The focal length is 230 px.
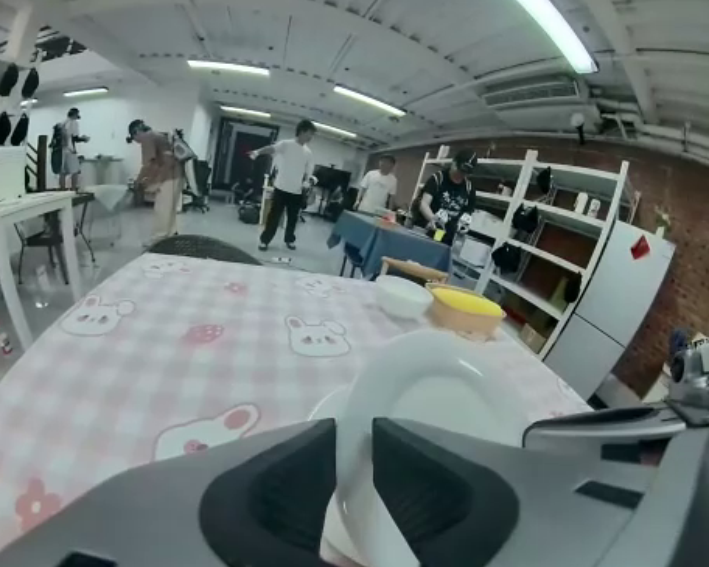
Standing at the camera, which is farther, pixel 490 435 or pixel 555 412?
pixel 555 412

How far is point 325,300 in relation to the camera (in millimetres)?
376

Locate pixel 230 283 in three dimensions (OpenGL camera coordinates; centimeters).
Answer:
(-19.3, 0.2, -34.3)

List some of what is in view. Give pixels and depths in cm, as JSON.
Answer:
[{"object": "plate", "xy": [429, 395], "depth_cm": 12.6}]

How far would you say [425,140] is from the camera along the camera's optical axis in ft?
16.778

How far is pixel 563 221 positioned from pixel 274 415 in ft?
10.202

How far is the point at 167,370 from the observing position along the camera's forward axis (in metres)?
0.165

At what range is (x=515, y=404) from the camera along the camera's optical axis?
0.423ft

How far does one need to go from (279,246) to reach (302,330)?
11.437ft

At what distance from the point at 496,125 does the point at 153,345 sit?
4.871 m

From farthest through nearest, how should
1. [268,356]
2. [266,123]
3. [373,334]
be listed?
[266,123]
[373,334]
[268,356]

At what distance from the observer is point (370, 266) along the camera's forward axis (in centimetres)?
146.5

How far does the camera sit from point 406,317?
0.370 meters

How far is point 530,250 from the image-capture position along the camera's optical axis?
2105 millimetres

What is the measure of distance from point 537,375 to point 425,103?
16.616 feet

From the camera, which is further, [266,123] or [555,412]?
[266,123]

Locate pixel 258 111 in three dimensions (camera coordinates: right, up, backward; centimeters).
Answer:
(-245.9, 455.9, -523.3)

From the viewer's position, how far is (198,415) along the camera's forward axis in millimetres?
140
